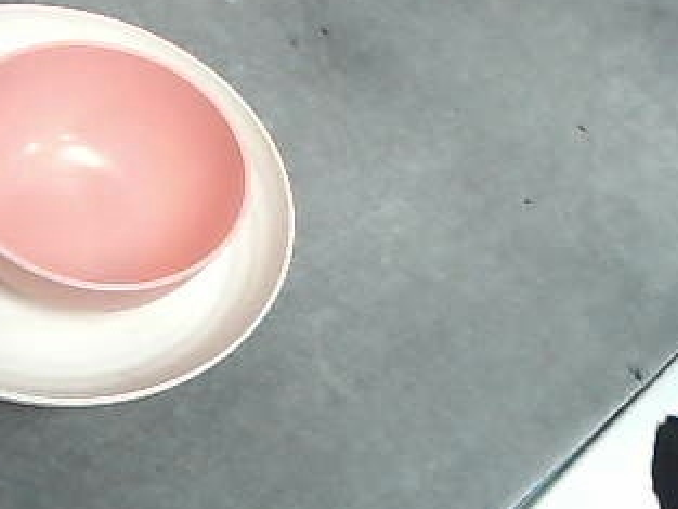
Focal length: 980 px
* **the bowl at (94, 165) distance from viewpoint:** 43.8 centimeters.
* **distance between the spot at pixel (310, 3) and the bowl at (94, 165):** 18.9 centimeters.
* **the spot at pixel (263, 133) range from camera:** 48.8 centimeters.
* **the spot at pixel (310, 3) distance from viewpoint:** 56.3 centimeters.
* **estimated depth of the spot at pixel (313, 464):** 41.1 centimeters.
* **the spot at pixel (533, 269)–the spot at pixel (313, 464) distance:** 17.2 centimeters.
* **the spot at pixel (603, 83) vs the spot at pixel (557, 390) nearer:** The spot at pixel (557, 390).
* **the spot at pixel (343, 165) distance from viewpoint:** 50.6 centimeters.
